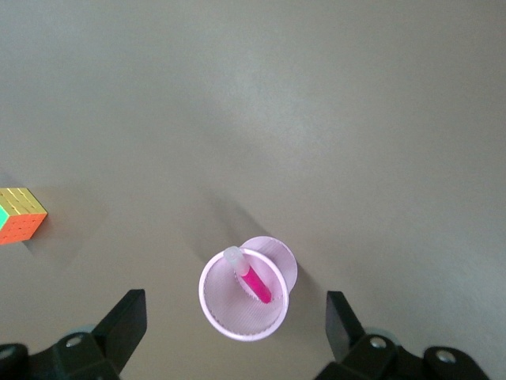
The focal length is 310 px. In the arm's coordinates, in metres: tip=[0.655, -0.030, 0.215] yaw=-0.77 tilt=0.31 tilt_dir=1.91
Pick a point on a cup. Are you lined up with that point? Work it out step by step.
Cup: at (225, 305)
Where the gripper would land: (280, 267)
Offset right in the picture ~ -0.069 m
Offset up in the picture ~ -0.051 m
Picture right, in the arm's axes = (cos(yaw), sin(yaw)) = (cos(-0.77), sin(-0.77)) = (0.718, -0.696)
Picture up, in the arm's axes = (-sin(yaw), cos(yaw)) = (0.696, 0.718)
Move = offset right * picture right + offset up * picture up = -0.069 * (0.718, -0.696) + (-0.051) * (0.696, 0.718) = (-0.085, 0.011) m
Target = tip + move = (0.655, -0.030) + (-0.085, 0.011) = (0.570, -0.019) m
Length of the move = sqrt((-0.085)**2 + 0.011**2) = 0.086 m
Lined up (within 0.02 m)? 0.086 >= 0.02, so no
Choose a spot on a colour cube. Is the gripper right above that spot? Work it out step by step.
Colour cube: at (20, 214)
Where the gripper would land: (280, 267)
Offset right in the picture ~ -0.384 m
Offset up in the picture ~ 0.051 m
Picture right, in the arm's axes = (cos(yaw), sin(yaw)) = (cos(-0.77), sin(-0.77)) = (0.718, -0.696)
Picture up, in the arm's axes = (-sin(yaw), cos(yaw)) = (0.696, 0.718)
Move = offset right * picture right + offset up * picture up = -0.384 * (0.718, -0.696) + 0.051 * (0.696, 0.718) = (-0.240, 0.304) m
Target = tip + move = (0.655, -0.030) + (-0.240, 0.304) = (0.415, 0.274) m
Length of the move = sqrt((-0.240)**2 + 0.304**2) = 0.387 m
Lined up (within 0.02 m)? 0.387 >= 0.02, so no
